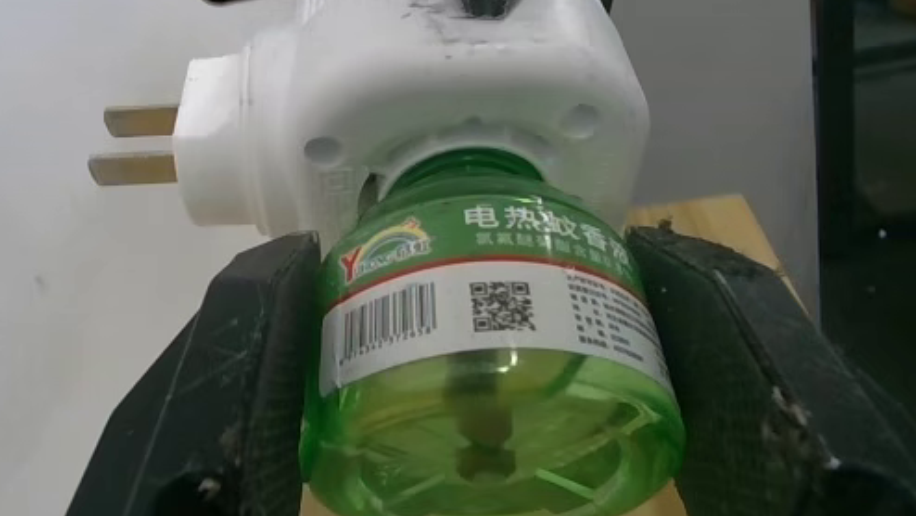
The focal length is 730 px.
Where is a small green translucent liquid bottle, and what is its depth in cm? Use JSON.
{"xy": [492, 399], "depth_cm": 6.7}
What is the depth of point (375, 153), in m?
0.101
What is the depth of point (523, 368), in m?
0.067
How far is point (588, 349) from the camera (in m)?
0.069
